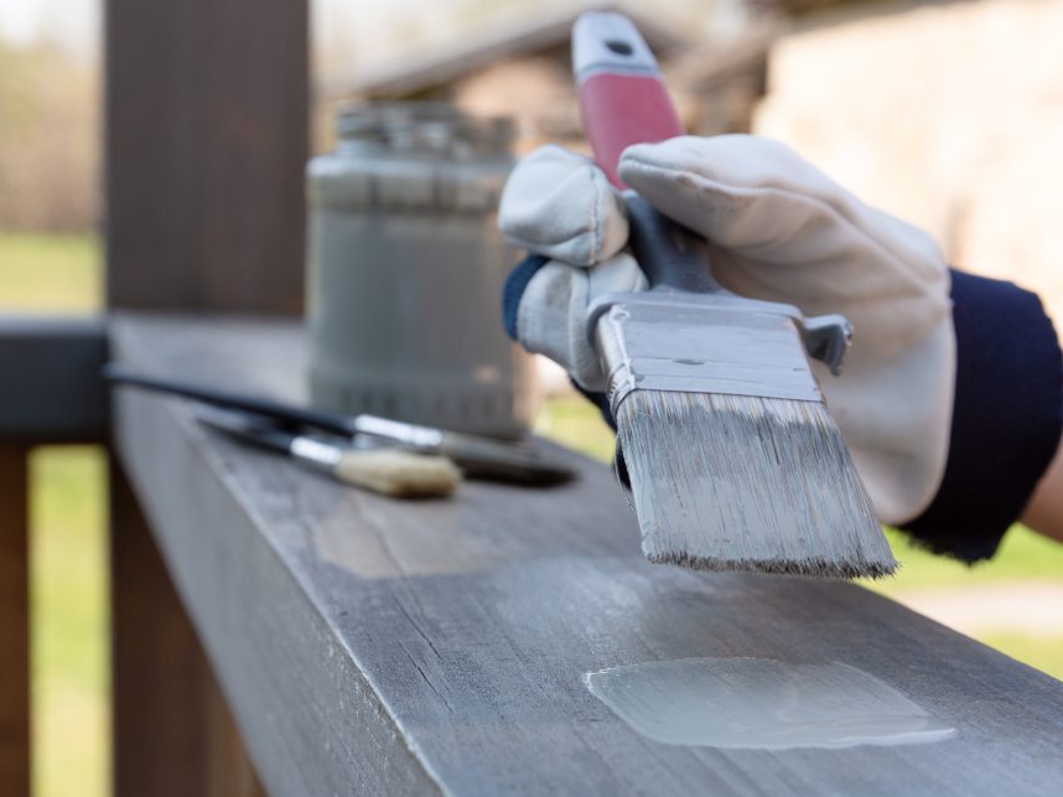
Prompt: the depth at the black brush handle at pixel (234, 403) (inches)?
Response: Around 25.3 inches

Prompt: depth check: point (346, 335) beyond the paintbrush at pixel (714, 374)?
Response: Yep

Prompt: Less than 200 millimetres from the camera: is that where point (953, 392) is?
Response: Nope

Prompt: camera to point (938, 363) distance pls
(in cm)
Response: Around 54.1 centimetres

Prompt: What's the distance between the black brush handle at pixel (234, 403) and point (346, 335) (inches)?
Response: Around 1.8 inches

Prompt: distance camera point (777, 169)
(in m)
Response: Around 0.497 metres

